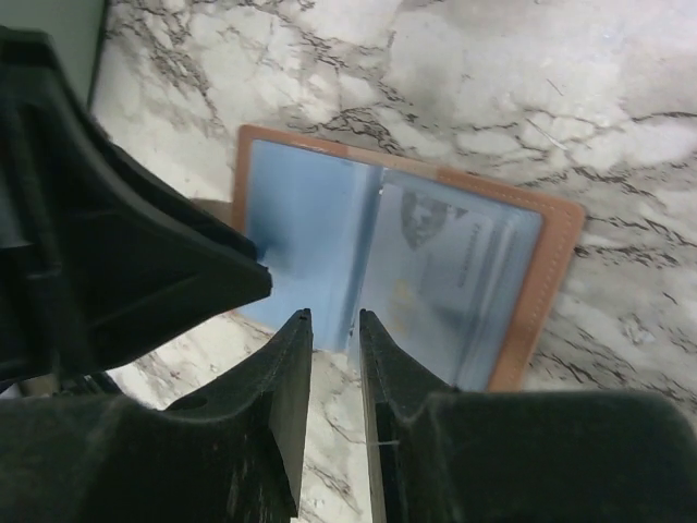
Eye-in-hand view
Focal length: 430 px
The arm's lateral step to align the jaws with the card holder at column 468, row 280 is 4.9 cm to the right.
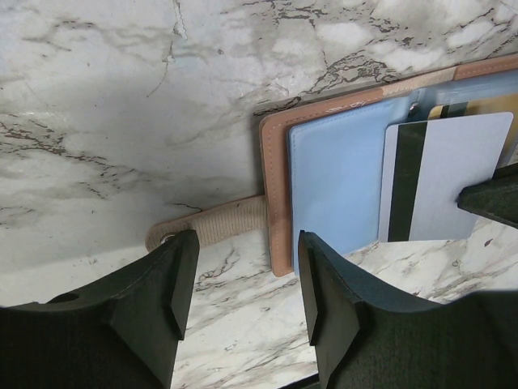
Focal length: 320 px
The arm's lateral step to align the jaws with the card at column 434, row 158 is 9.4 cm to the right.
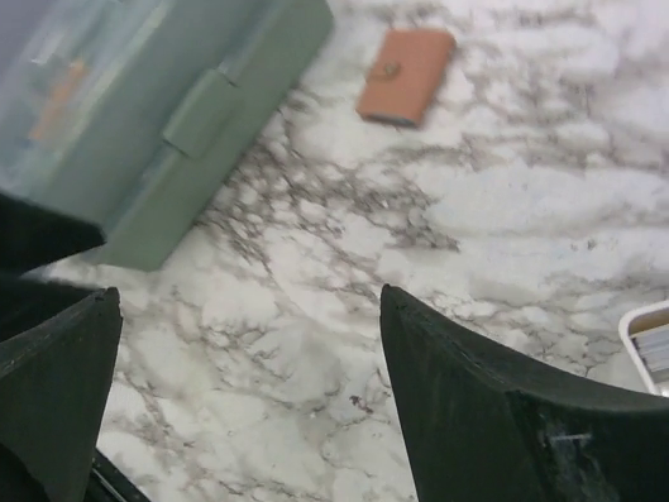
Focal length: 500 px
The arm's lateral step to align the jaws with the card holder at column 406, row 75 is 15.5 cm to the right.
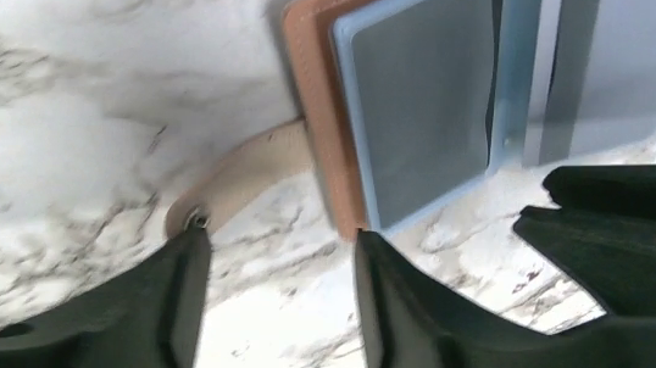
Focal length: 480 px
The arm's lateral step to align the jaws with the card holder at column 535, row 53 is 8.3 cm to the right.
